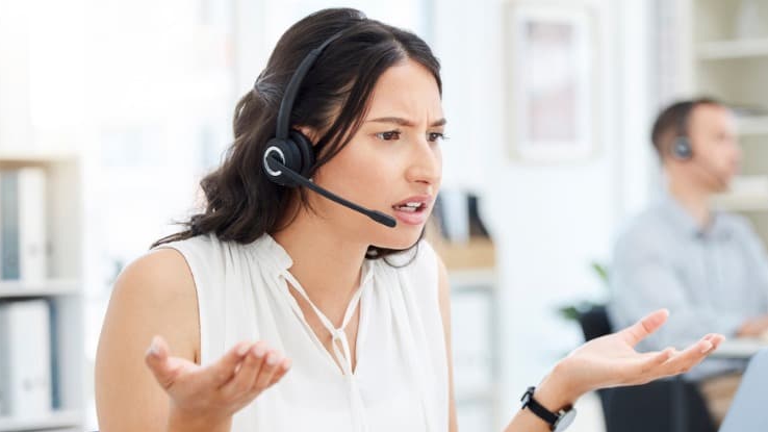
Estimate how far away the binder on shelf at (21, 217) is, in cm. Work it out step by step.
Edges: (24, 167), (24, 280)
True span ≈ 32.6 cm
Apparent span = 280 − 167 = 113 px
Focal length ≈ 1330 px
Distance from the camera = focal length × true span / apparent span = 1330 × 32.6 / 113 = 383.7 cm
